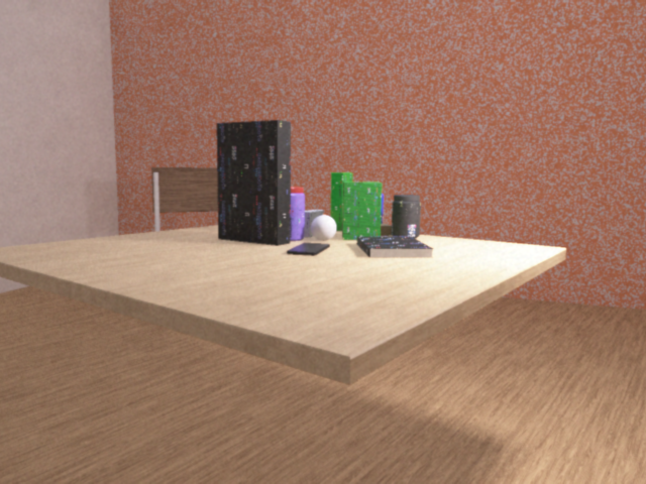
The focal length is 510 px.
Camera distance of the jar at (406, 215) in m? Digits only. 1.40
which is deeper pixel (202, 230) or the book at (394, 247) pixel (202, 230)
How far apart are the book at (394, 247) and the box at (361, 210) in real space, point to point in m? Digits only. 0.26
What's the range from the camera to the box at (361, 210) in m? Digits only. 1.35
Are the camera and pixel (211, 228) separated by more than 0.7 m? Yes.
